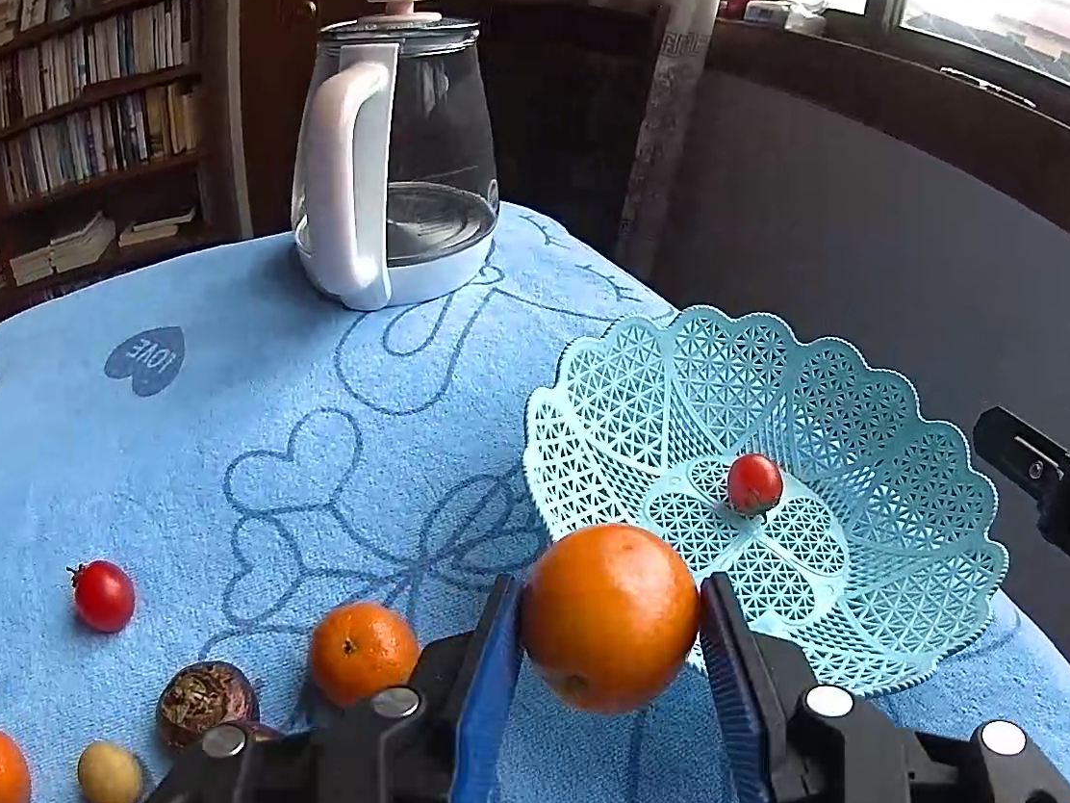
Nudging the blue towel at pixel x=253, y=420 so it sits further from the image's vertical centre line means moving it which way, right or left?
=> left
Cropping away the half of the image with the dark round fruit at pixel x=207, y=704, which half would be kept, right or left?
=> right
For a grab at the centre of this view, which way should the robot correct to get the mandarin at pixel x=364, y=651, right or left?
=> left
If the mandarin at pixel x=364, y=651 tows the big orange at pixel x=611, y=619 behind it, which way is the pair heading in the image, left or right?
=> left
